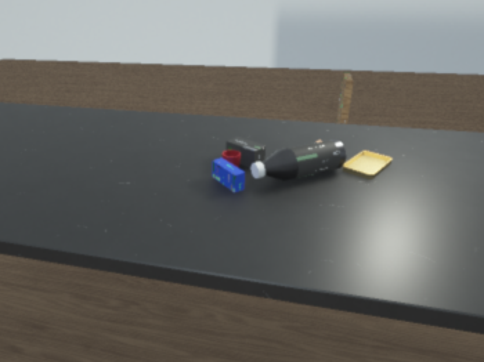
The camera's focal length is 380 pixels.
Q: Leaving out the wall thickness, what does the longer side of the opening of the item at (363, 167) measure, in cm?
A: 10.4
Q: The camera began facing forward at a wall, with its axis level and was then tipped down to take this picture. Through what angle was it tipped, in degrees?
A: 28
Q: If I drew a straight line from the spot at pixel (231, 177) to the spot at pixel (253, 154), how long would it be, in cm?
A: 10.5
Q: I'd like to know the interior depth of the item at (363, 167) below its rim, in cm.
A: 1.0
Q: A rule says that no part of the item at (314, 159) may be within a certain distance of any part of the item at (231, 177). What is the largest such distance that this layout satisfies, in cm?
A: 2.7
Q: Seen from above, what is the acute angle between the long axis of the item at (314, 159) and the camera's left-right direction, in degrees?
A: 27
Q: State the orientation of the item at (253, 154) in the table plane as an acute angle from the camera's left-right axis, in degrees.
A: 40
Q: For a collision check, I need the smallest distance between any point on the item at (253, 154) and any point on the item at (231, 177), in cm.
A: 6.3
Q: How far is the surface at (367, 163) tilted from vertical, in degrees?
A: 89
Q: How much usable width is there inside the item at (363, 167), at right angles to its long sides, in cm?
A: 6.0
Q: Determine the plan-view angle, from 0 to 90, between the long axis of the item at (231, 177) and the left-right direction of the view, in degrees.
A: 54
